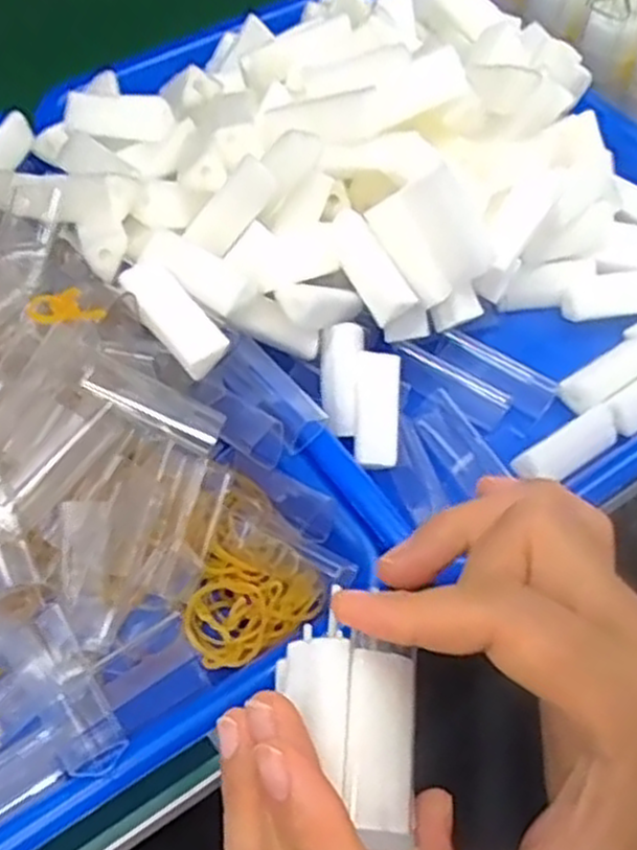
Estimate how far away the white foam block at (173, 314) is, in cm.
29.7
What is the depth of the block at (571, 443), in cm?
33.5
